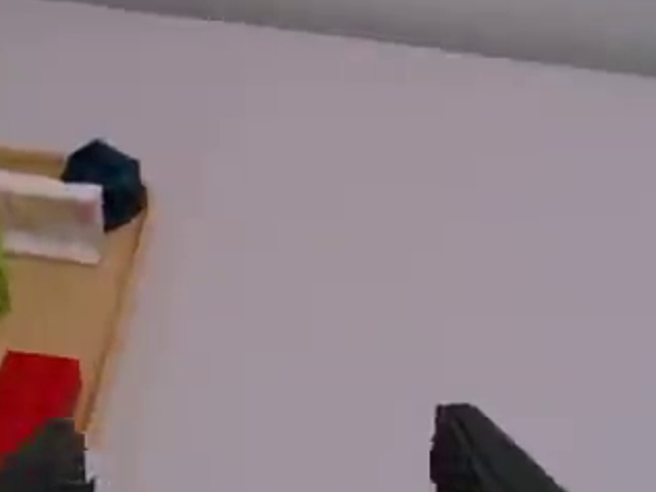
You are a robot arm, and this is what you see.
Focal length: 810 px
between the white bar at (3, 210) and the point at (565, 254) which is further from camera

The point at (565, 254) is further.

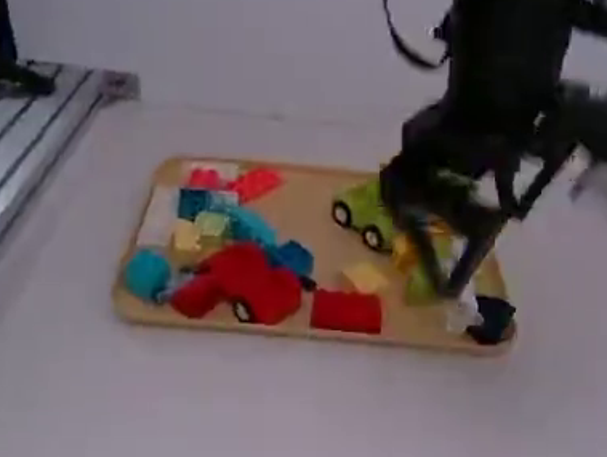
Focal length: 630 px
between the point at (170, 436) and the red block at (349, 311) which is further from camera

The red block at (349, 311) is further.

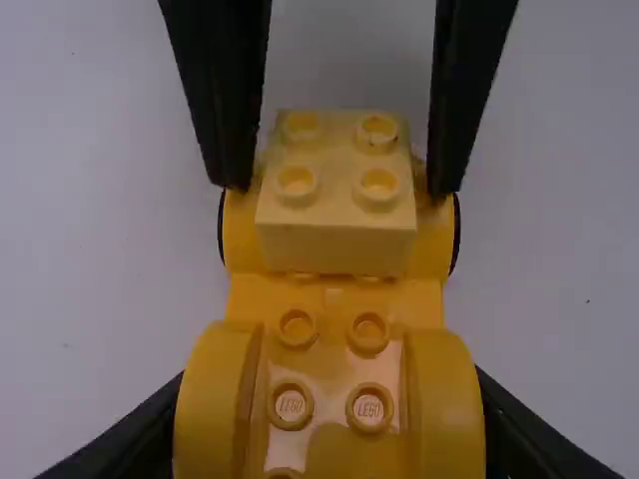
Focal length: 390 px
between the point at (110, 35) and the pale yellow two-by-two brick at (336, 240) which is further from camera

The point at (110, 35) is further.

